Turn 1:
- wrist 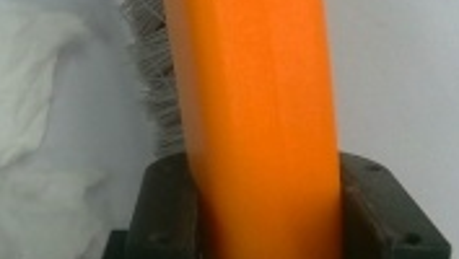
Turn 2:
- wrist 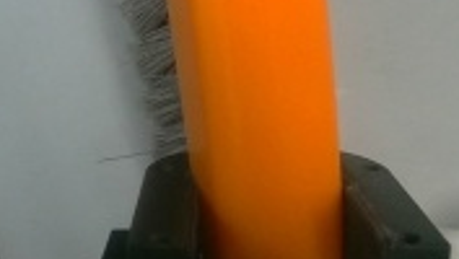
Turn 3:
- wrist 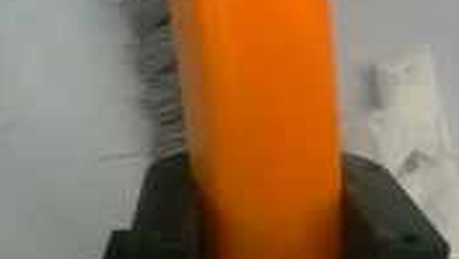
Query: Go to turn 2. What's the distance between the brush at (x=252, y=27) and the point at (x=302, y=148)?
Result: 2.0cm
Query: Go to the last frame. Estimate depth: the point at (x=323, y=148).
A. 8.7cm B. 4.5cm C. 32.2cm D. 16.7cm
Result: A
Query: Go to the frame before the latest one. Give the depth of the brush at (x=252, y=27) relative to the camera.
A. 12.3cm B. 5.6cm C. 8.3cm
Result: C
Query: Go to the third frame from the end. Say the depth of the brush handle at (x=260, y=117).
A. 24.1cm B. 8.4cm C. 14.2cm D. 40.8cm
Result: B
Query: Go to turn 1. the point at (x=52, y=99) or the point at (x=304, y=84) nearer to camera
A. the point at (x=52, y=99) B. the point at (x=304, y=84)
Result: B
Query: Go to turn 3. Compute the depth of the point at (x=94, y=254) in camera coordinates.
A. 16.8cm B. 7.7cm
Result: A
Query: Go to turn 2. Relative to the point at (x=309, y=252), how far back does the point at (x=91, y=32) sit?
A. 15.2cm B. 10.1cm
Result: B
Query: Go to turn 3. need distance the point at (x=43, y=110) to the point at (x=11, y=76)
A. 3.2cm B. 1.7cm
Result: B
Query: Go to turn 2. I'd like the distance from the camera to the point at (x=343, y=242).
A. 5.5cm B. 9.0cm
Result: B
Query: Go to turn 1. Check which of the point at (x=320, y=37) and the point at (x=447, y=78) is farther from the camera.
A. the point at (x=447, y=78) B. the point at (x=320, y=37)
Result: A
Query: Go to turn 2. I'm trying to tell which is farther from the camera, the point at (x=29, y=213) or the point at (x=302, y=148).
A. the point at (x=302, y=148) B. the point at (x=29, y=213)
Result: B
